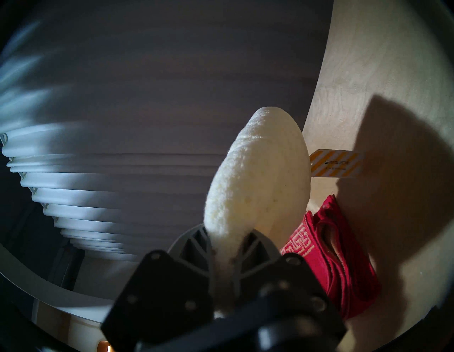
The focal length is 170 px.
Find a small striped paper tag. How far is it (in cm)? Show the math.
Position in the image: (337, 163)
Edges: (336, 149), (336, 177)
Size in pixels = 177 - 149 = 28 px
Real size ≈ 3.8 cm
Depth = focal length · real size / size in pixels = 170 · 3.8 / 28 = 23.1 cm
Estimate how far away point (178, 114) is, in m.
0.902
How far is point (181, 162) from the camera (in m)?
1.098
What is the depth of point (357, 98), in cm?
22.0
